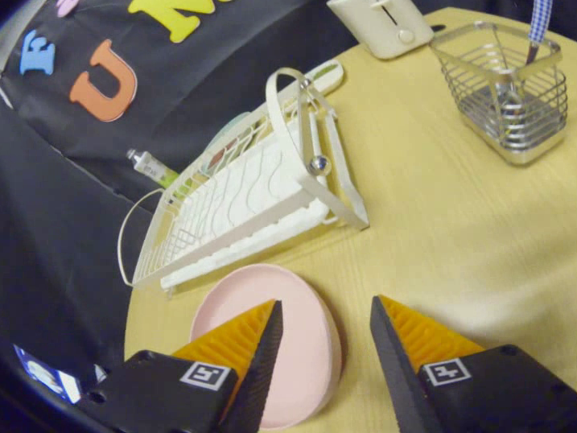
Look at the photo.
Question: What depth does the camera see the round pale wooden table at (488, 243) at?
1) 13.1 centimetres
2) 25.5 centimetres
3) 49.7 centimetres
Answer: 1) 13.1 centimetres

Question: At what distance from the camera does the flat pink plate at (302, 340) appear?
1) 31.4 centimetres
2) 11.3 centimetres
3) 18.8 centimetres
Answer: 3) 18.8 centimetres

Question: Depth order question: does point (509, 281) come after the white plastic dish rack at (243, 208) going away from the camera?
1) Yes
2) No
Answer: 2) No

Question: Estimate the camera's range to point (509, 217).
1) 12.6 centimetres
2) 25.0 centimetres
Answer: 1) 12.6 centimetres

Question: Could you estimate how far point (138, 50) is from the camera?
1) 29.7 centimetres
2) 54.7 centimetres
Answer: 2) 54.7 centimetres

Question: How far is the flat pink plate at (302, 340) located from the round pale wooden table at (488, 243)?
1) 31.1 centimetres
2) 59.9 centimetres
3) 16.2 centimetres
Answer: 3) 16.2 centimetres

